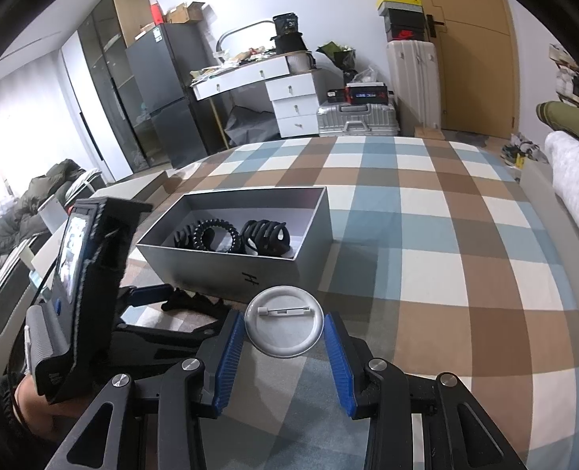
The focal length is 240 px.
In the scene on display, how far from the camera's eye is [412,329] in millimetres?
161

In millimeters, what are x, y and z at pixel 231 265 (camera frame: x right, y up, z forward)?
(-45, -23, 183)

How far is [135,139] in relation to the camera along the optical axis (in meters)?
2.204

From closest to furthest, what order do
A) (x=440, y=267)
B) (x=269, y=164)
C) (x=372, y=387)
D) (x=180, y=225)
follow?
(x=372, y=387), (x=440, y=267), (x=180, y=225), (x=269, y=164)

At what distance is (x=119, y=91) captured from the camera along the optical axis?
5.841 ft

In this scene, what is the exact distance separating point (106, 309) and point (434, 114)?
5.713ft

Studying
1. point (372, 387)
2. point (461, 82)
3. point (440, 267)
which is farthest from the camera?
point (461, 82)

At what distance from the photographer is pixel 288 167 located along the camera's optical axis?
43.9 cm

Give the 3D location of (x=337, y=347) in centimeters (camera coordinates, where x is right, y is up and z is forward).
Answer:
(1.9, -4.4, 8.7)

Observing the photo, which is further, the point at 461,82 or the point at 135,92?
the point at 135,92

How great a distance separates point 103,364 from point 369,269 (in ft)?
0.725

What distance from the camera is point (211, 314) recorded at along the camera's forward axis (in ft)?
0.698

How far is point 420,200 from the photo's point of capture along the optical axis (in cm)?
28.5

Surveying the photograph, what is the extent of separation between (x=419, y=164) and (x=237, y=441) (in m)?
0.439

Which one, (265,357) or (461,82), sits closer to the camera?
(265,357)

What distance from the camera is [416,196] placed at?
29.4 cm

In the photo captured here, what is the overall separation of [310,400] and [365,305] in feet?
0.294

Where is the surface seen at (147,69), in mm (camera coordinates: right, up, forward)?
(-1219, 1484, 1495)

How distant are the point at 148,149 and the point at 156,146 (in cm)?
13.7

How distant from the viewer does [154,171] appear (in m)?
2.353

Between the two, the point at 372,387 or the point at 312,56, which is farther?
the point at 312,56

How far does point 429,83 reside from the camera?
3.636 feet

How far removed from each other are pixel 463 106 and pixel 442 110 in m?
0.210
